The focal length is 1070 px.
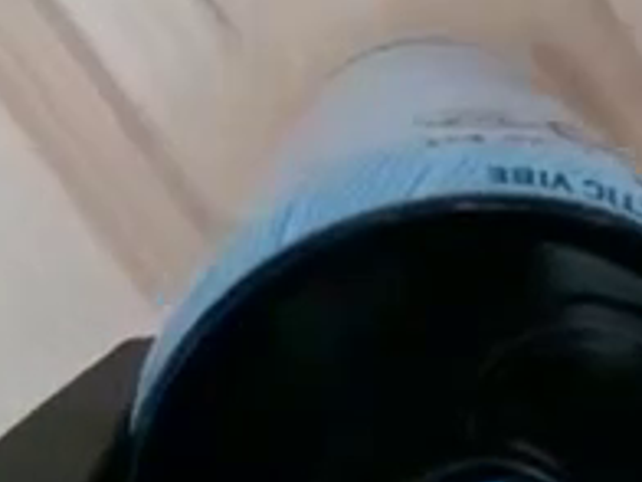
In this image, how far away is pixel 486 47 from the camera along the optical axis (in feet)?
0.741

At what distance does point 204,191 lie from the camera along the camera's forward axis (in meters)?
0.241

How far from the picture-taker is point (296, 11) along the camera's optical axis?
0.228 meters

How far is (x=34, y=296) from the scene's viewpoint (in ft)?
0.828

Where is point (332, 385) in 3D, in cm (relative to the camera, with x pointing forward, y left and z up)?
(7.6, -0.1, -1.0)

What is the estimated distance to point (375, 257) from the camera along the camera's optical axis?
74mm

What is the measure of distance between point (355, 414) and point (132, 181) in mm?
175

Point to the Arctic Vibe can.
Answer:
(440, 162)

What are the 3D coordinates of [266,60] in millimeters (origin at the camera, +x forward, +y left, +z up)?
(232, 12, 39)

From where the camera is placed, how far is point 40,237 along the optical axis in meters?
0.248

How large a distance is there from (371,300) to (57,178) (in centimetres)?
18.2

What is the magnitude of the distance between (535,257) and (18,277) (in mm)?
198

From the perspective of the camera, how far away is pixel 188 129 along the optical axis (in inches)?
9.36

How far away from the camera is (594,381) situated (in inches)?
2.89
